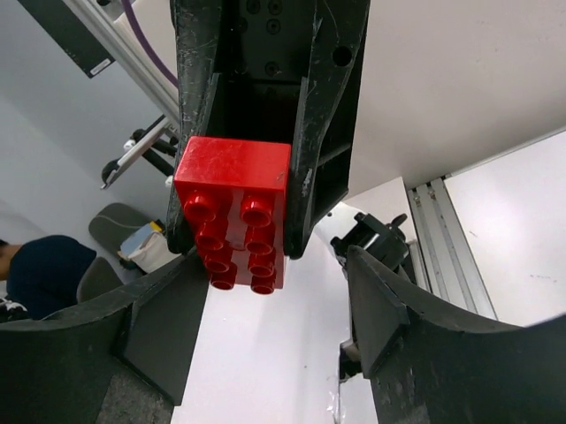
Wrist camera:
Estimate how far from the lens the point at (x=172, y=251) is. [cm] About 11.2 centimeters
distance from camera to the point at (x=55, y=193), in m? About 2.387 meters
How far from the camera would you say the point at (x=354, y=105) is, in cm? About 16.0 centimeters
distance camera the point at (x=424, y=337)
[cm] About 6.5 centimeters
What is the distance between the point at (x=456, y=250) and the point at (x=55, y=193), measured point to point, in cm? About 265.9 centimeters
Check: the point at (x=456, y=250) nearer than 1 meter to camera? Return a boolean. True
